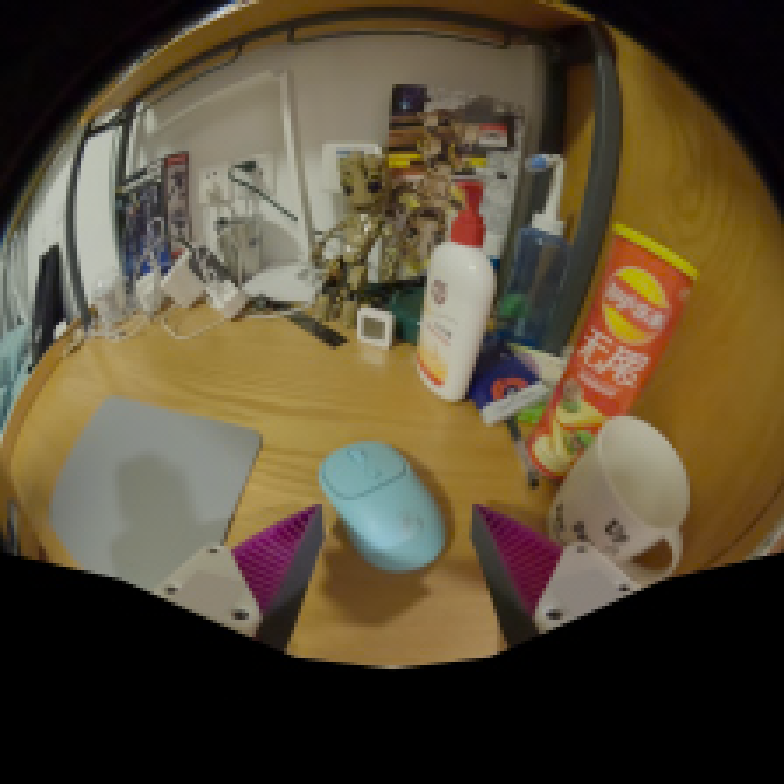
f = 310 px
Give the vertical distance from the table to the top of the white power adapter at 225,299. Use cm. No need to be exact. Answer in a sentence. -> Measured up from the table, the highest point of the white power adapter at 225,299 is at 4 centimeters.
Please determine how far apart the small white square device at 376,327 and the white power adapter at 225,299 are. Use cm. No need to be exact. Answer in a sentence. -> distance from the small white square device at 376,327 to the white power adapter at 225,299 is roughly 23 centimeters
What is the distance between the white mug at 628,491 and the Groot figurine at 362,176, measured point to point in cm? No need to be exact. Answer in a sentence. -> A string stretched from the white mug at 628,491 to the Groot figurine at 362,176 would measure 44 centimeters.
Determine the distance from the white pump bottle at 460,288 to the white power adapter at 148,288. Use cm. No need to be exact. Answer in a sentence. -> The white pump bottle at 460,288 and the white power adapter at 148,288 sit about 56 centimeters from each other.
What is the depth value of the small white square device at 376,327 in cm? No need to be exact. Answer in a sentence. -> The image puts the small white square device at 376,327 at a depth of 35 centimeters.
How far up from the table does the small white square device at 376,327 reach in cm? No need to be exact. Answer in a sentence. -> As it sits, the small white square device at 376,327 is 4 centimeters tall.
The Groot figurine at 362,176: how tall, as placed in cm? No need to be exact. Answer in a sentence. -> In this pose, the height of the Groot figurine at 362,176 is 22 centimeters.
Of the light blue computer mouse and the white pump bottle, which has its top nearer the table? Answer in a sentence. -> Of the light blue computer mouse and the white pump bottle, the light blue computer mouse is less tall.
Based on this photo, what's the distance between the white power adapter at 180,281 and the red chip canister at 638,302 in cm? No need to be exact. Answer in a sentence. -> Going straight from the white power adapter at 180,281 to the red chip canister at 638,302 covers 57 centimeters.
